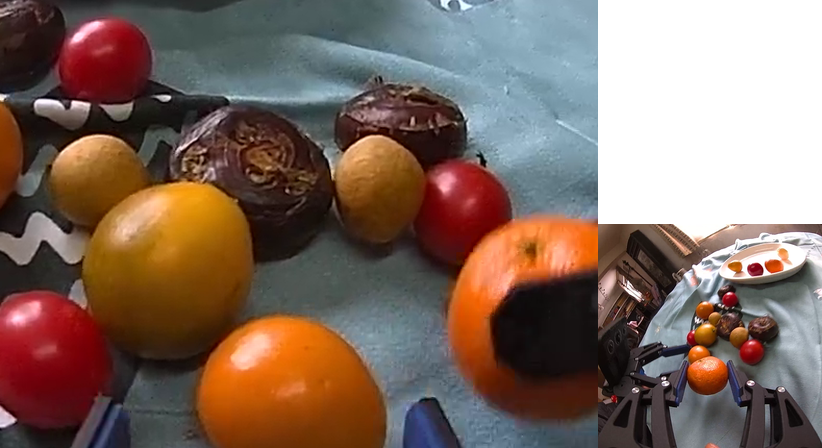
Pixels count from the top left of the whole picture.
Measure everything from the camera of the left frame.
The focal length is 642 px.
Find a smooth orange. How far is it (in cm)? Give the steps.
Position in the image: (292, 401)
Edge pixels: (195, 402), (385, 402)
Span in the image = 385 - 195 = 190 px
Actual span ~ 3.8 cm
Depth = focal length * actual span / span in the image = 642 * 3.8 / 190 = 12.8 cm
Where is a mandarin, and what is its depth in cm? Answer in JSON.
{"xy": [546, 253], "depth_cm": 11.4}
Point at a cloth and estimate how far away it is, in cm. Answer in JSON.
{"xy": [474, 24], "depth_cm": 27.8}
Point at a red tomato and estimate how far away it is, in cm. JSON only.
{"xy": [44, 360], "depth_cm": 12.4}
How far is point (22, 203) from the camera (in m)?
0.17
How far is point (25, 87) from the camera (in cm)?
20.2
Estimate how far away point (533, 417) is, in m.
0.11
